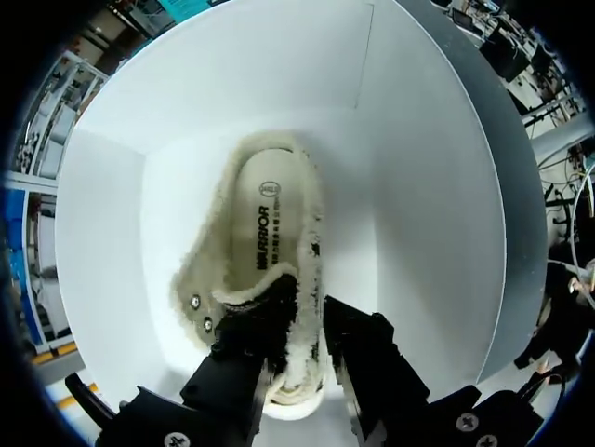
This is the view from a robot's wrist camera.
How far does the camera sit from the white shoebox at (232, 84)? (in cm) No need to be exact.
12 centimeters.
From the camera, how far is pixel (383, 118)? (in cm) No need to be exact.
11 centimeters.
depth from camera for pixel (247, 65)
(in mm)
104 millimeters.
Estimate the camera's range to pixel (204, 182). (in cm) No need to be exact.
19 centimeters.
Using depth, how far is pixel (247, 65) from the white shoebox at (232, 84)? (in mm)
25 millimeters.
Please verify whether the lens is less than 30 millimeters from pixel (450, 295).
No.
